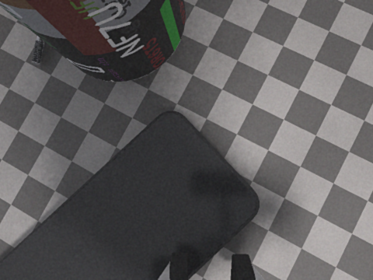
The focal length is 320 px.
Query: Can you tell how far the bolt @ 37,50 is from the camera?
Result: ~18.1 cm
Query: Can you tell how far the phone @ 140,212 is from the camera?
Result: ~16.0 cm
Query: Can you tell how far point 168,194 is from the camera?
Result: ~16.0 cm
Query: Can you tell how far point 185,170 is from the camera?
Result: ~16.1 cm
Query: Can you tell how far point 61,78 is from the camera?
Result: ~18.3 cm
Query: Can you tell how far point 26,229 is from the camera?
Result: ~17.4 cm
